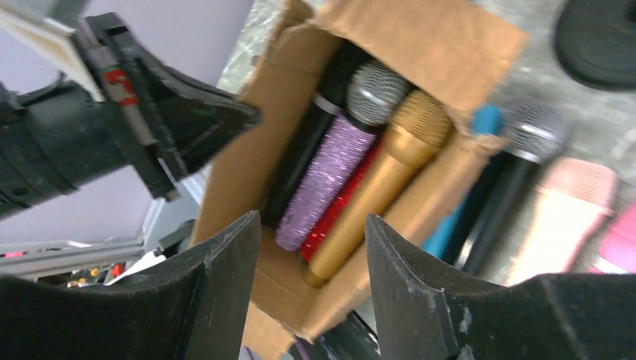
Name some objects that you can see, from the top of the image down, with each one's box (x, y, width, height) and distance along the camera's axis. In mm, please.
- cardboard box: [193, 0, 333, 360], 203 mm
- black round base: [554, 0, 82, 91], 267 mm
- black microphone: [262, 40, 110, 186], 314 mm
- purple glitter microphone: [276, 61, 134, 190], 279 mm
- gold microphone: [305, 90, 147, 197], 254 mm
- black microphone: [454, 103, 118, 172], 260 mm
- blue microphone: [422, 104, 81, 154], 290 mm
- red glitter microphone: [300, 140, 81, 122], 357 mm

